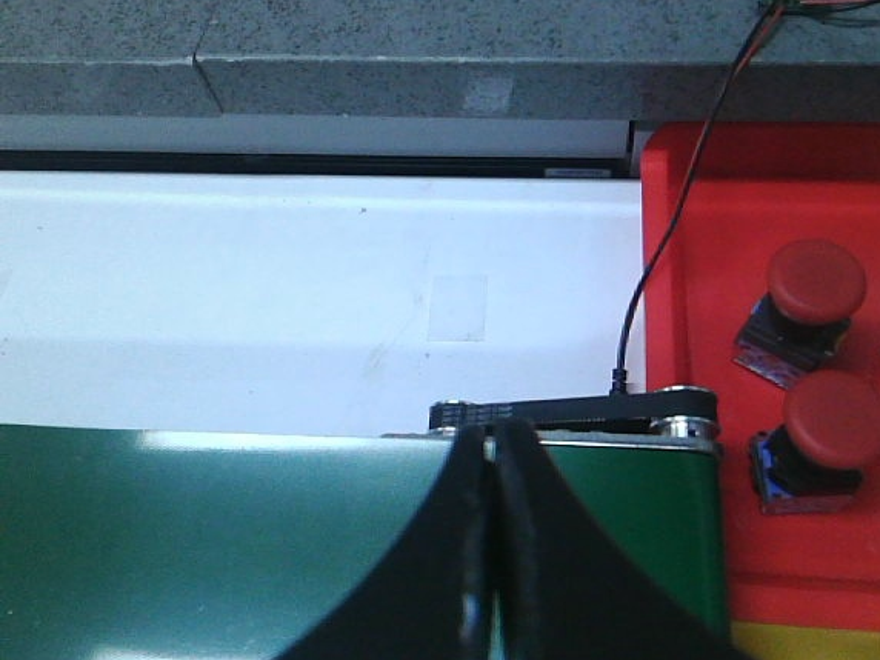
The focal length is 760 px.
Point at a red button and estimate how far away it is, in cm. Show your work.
Position in the image: (836, 416)
Opposite edges: (838, 371), (838, 468)
Size in pixels = 468 − 371 = 97 px
Real size ≈ 3.6 cm
Distance = focal length × real size / size in pixels = 760 × 3.6 / 97 = 28.2 cm
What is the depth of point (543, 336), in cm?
38.8
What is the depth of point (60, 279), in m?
0.435
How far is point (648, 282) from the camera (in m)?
0.365
